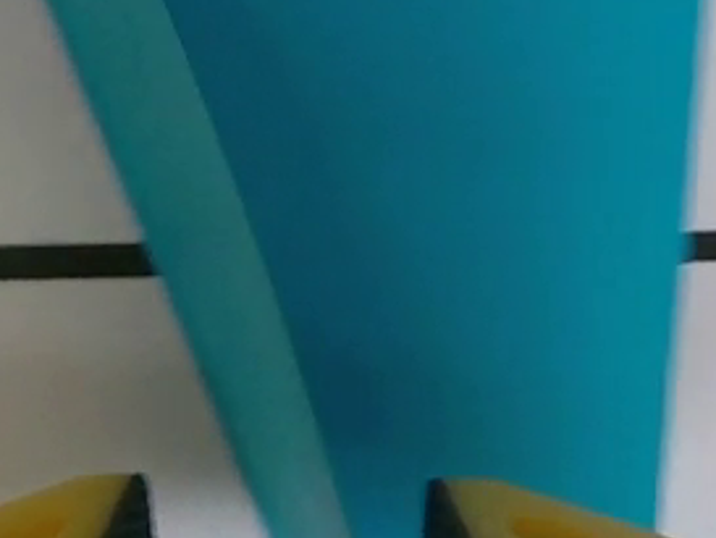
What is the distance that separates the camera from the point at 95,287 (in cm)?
11.5

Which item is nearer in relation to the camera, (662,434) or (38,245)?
(38,245)

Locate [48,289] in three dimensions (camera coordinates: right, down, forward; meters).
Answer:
(-0.034, 0.002, 0.114)

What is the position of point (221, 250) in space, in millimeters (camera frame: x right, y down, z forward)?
(-15, -2, 115)

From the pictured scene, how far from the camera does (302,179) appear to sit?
116 mm

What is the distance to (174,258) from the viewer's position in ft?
0.380

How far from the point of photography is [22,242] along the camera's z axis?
11.2cm

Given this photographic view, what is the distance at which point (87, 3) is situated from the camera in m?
0.108

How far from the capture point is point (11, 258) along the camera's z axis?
0.368 feet

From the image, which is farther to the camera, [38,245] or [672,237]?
[672,237]

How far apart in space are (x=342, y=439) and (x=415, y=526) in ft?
0.046

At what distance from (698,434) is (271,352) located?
59mm

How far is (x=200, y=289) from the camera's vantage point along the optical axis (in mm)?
117

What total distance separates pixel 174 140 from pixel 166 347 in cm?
2.4

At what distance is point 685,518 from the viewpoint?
14.3 cm

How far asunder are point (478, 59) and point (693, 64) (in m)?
0.029

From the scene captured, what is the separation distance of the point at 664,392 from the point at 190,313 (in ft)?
0.201

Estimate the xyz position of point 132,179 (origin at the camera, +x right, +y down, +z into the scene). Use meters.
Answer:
(-0.025, -0.010, 0.113)

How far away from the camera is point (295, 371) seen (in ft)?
0.392
